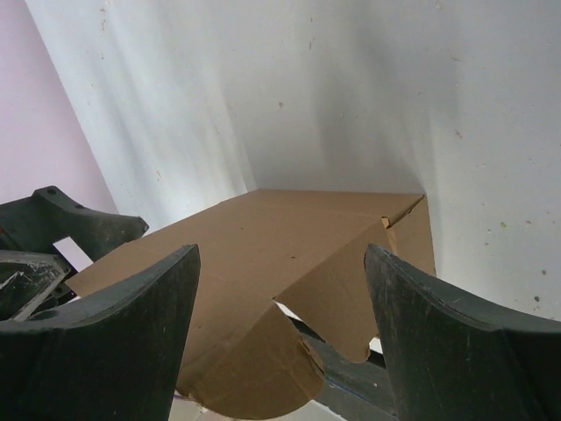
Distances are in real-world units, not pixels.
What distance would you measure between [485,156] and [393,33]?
0.312ft

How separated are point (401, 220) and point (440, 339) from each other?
15.0 centimetres

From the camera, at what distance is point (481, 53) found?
18.5 cm

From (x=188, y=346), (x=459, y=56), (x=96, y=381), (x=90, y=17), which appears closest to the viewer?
(x=96, y=381)

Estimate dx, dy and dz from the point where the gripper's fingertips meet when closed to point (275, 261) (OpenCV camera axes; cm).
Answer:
(-0.3, 1.3, 4.3)

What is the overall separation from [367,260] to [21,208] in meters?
0.312

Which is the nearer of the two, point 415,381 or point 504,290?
point 415,381

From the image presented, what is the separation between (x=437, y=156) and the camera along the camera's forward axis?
0.223 metres

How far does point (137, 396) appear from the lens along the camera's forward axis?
87mm

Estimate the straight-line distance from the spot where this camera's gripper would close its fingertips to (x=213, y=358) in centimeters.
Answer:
5.2

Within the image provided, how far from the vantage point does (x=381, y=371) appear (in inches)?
13.66

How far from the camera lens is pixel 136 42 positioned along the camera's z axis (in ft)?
1.421

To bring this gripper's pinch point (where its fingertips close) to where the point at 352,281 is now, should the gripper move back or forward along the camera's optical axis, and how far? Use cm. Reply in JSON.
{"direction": "forward", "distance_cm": 3.9}

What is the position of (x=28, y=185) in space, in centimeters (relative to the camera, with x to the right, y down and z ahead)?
(-50.3, -4.6, 66.8)

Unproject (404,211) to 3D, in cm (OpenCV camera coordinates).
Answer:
(8.0, 0.2, 22.4)

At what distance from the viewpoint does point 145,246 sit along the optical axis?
26.4 cm

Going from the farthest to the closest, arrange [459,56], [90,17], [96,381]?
[90,17] > [459,56] > [96,381]

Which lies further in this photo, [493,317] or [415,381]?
[415,381]

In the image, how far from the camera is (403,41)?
21.1 cm

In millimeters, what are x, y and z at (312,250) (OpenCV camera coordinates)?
(17, 24, 195)

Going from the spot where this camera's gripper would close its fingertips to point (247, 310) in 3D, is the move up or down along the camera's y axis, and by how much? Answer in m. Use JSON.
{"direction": "down", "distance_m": 0.028}

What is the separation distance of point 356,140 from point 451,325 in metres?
0.208

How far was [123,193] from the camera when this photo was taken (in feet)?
2.320

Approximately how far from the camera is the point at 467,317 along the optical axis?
0.232 feet

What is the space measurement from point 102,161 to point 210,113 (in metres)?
0.453

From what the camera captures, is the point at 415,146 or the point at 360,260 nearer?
the point at 360,260
